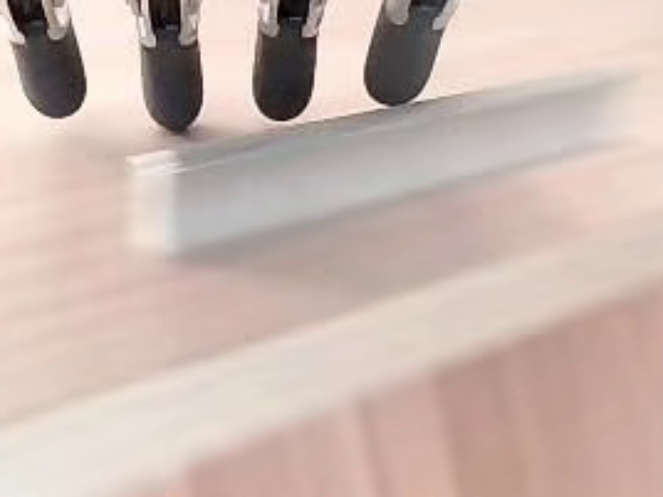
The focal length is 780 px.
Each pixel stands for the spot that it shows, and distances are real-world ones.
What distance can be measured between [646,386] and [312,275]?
0.49 metres

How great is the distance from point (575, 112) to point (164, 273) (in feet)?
0.35

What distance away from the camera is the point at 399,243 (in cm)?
14.0

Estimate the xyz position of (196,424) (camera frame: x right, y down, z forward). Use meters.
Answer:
(-0.017, 0.023, 0.102)

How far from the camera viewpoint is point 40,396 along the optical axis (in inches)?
3.56

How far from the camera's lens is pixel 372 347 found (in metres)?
0.12

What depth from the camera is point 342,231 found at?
14.3 cm

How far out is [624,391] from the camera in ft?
1.89

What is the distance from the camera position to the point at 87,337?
0.340 feet

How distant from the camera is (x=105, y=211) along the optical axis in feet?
0.46

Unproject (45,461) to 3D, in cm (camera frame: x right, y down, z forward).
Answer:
(-3.4, 2.6, 8.8)

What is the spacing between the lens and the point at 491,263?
136mm

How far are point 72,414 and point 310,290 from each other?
44mm

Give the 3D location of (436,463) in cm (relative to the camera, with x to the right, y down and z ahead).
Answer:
(8.2, 17.4, 65.7)

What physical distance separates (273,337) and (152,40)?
0.08 metres

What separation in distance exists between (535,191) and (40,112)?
10.8cm

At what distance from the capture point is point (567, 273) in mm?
146
